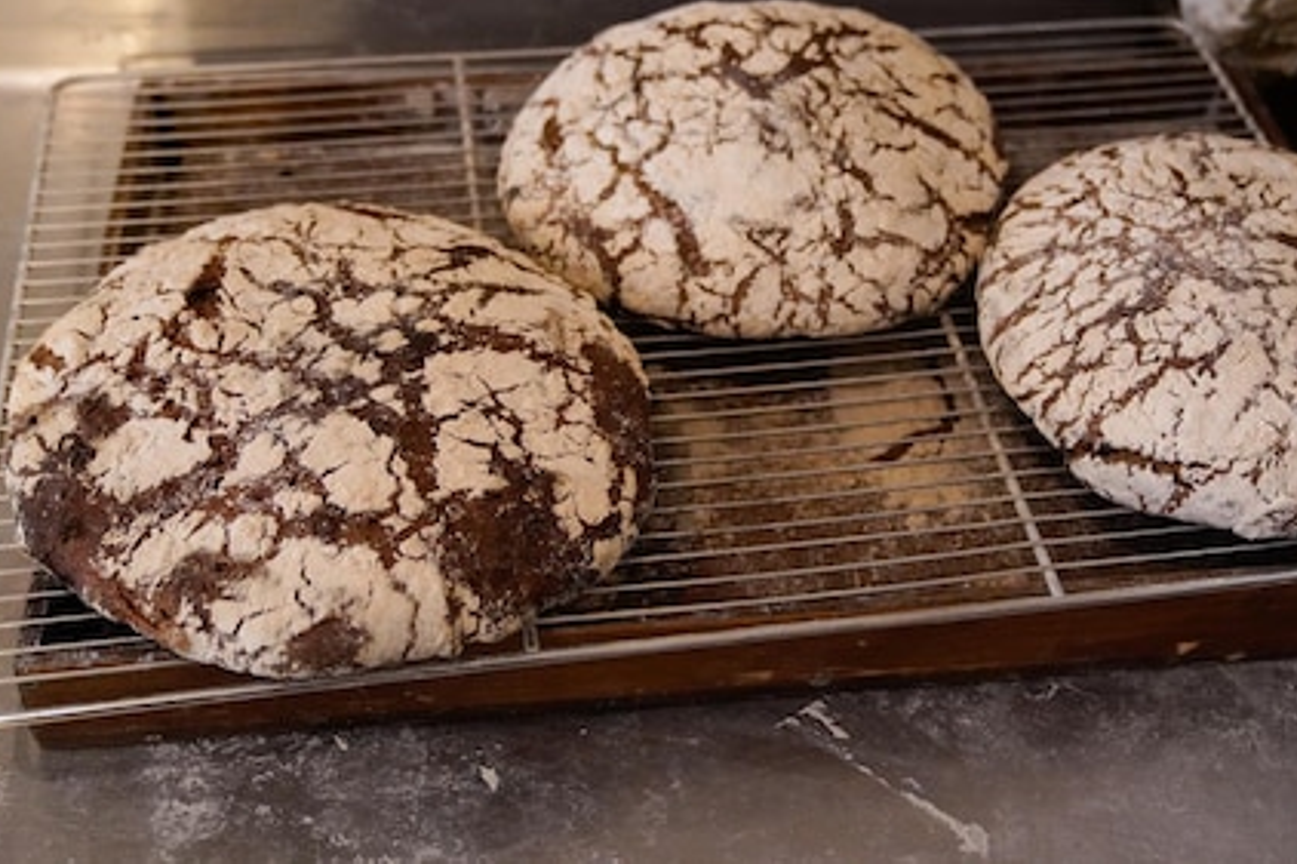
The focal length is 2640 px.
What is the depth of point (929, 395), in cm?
116.6
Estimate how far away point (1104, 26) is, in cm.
136.8
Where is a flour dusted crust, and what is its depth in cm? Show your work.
Position in the image: (327, 444)
Edge pixels: (7, 450), (646, 438)
Span in pixels = sqrt((646 - 7)**2 + (450 - 438)**2) = 639 px
True span ~ 25.0 cm
Distance from the camera = focal length * true span / span in pixels = 2640 * 25.0 / 639 = 103.3 cm
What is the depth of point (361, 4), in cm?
132.3
